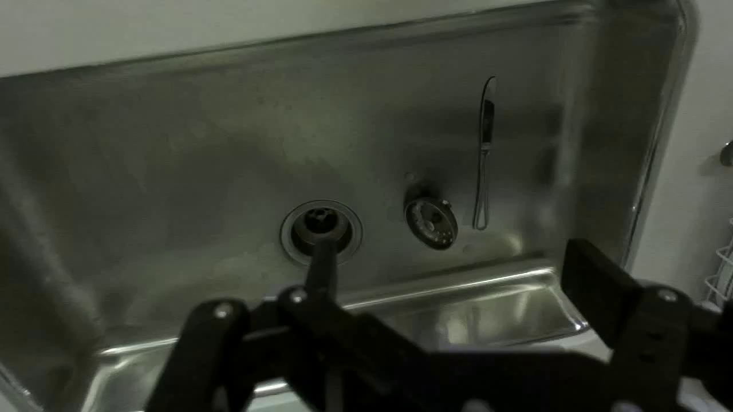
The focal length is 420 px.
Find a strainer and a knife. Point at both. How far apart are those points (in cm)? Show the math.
Strainer: at (431, 223), depth ≈ 57.1 cm
Knife: at (484, 149), depth ≈ 55.6 cm
Offset in the image plane ≈ 12.0 cm
Depth offset = 57.1 − 55.6 = 1.5 cm
Distance = √(offset in the image plane² + depth offset²) = √(12.0² + 1.5²) = 12.1 cm
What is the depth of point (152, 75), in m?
0.45
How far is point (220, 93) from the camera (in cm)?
47.7
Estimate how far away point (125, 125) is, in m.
0.48
